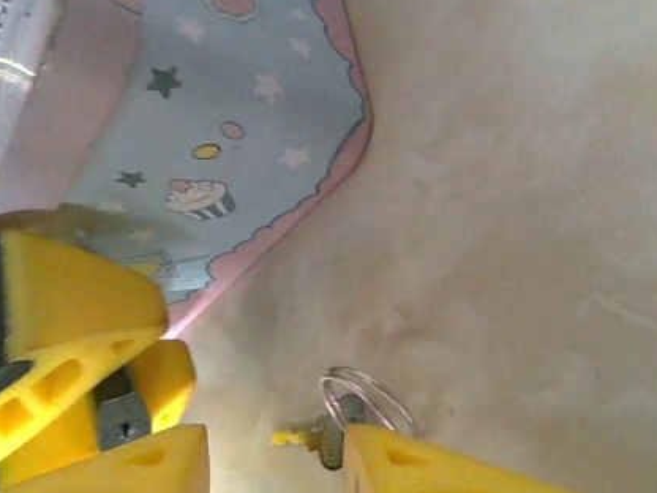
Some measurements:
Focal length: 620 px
Q1. what's the forward distance to the tin at column 226, row 73 from the fingertips along the gripper's axis
[A] 4.8 inches
[B] 1.1 inches
[C] 2.3 inches
[D] 10.2 inches
A1. [C] 2.3 inches

Q2. Say how far the tool tip is from the padlock at column 119, row 424.
[A] 6.4 inches
[B] 29.4 inches
[C] 13.7 inches
[D] 3.0 inches
A2. [D] 3.0 inches

Q3. How far must the jaws travel forward to reach the level of the key at column 321, row 438?
[A] 2.8 inches
[B] 1.3 inches
A3. [B] 1.3 inches

Q4. In which lateral direction, left or right, does the tin at column 226, row 73 sit relative to the gripper?
[A] left
[B] right
A4. [A] left

Q5. How far is the key at column 321, row 438 laterally from where the fingertips are (inches)?
A5. right 0.4 inches

